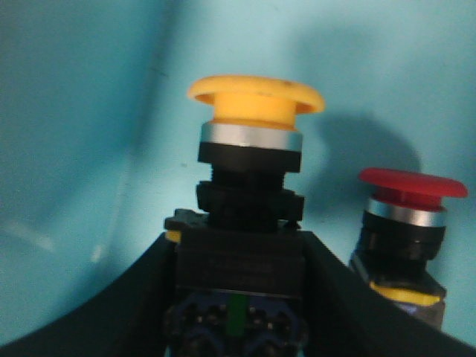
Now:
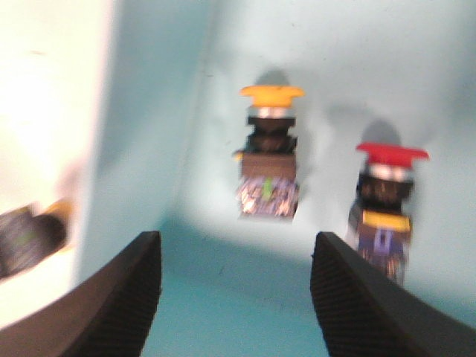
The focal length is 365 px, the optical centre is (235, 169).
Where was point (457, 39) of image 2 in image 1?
out of view
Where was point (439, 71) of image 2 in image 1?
[474, 68]
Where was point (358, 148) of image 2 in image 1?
[362, 178]
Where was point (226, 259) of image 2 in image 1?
hidden
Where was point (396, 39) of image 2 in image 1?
[415, 25]
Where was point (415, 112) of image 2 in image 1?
[440, 126]
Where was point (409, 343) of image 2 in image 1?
on the gripper
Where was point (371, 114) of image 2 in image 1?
[379, 128]
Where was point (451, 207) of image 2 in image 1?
out of view
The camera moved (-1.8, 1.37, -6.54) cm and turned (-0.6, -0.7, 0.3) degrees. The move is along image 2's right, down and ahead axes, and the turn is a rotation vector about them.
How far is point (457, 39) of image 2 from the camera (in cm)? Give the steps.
In image 1: out of view, so can't triangulate
Estimated depth ≈ 22.1 cm
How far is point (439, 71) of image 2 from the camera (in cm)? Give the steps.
In image 1: (474, 68)
Lens distortion: small
Without the rotation = (474, 68) rotated by (0.6, 0.7, -0.3) degrees = (481, 62)
Shift in x = 481 - 439 = 42 px
Pixels from centre = 481 - 235 = 246 px
Depth = (focal length * move right - pixels from centre * move ahead) / shift = (365 * (-1.8) - 246 * (-6.54)) / 42 = (-657 - (-1608.84)) / 42 = 951.84 / 42 = 22.7 cm
